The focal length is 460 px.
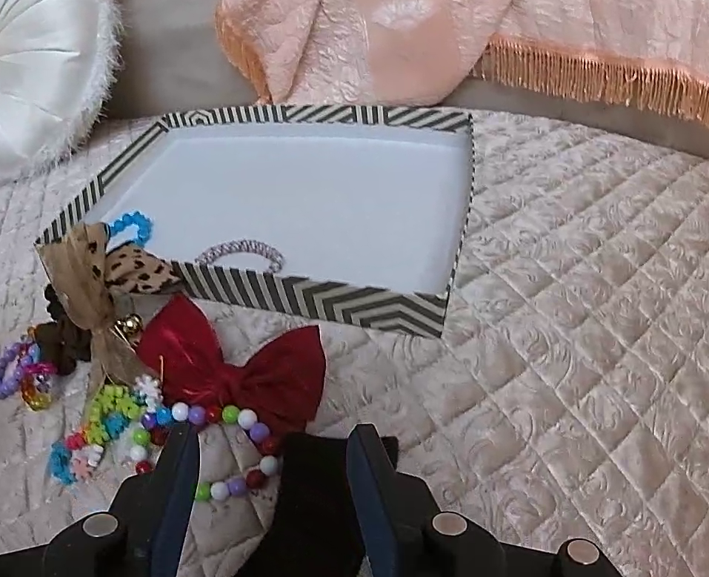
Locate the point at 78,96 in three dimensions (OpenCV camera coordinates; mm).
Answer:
(-335, -255, 466)

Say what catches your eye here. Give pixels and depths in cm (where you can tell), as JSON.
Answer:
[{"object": "silver bracelet", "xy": [241, 247]}, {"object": "leopard bow", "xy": [103, 278], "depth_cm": 23.0}, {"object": "striped tray", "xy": [321, 297], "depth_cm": 25.9}, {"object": "multicolour bead bracelet", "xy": [232, 449]}, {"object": "red bow", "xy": [235, 374], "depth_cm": 22.9}, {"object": "blue bead bracelet", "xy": [128, 222]}]

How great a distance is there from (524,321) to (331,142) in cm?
26.0

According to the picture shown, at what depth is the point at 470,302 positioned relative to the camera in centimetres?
28.3

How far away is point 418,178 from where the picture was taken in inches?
14.88

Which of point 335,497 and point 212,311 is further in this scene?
point 212,311

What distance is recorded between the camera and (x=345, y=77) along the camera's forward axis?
1.591 feet

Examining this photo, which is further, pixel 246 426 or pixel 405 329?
pixel 405 329

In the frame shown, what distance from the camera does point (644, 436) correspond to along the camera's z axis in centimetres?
20.5

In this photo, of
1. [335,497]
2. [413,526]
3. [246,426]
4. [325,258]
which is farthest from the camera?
[325,258]

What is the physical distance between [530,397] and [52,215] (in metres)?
0.48

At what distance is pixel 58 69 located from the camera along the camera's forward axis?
437 mm

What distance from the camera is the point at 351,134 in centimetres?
43.0

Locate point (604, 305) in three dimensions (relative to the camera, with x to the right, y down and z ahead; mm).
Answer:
(169, 8, 274)

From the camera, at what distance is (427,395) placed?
0.24m

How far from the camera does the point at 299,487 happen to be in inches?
7.11

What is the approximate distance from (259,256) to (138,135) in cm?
36.5

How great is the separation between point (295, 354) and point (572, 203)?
267mm
